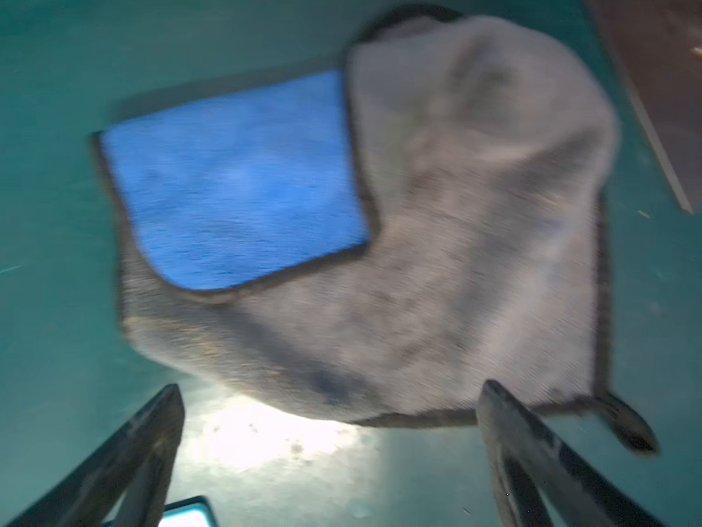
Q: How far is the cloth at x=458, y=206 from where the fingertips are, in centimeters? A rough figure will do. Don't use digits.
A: thirteen centimetres
